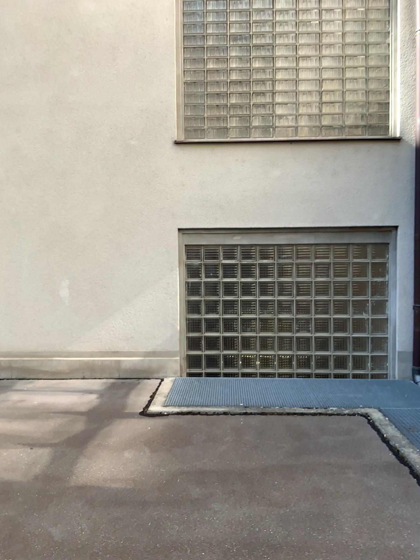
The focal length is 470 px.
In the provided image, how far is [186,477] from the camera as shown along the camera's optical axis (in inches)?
116

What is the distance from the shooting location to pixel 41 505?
2627 mm

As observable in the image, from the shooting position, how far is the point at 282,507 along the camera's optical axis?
256 centimetres

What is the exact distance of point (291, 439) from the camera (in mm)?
3514

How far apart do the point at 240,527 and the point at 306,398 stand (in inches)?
87.1

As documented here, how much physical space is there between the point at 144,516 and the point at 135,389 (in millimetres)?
2328

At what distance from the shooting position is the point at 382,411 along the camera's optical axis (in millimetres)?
4059

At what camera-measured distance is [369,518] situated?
245 centimetres

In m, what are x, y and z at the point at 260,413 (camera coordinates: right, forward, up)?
(0.43, 4.11, -1.18)

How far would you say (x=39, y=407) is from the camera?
427 cm

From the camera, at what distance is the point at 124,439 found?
3.54 metres

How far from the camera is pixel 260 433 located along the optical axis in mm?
3656

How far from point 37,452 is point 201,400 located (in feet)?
5.28

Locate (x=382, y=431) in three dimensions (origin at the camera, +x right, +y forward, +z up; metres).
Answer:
(1.33, 3.62, -1.18)

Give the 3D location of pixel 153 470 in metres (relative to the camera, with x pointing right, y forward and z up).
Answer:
(-0.37, 3.04, -1.24)
